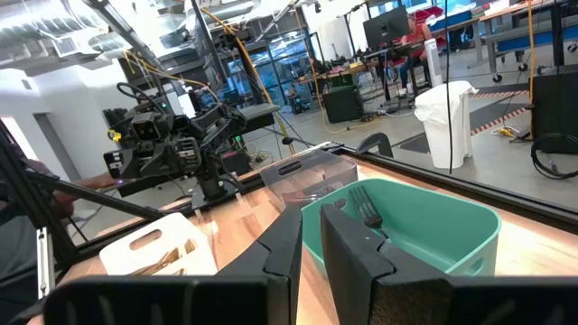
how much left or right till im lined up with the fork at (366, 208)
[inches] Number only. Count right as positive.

4.1

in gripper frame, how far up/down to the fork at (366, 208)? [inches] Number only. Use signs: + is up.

-5.9

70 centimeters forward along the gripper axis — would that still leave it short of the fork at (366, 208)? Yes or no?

No.

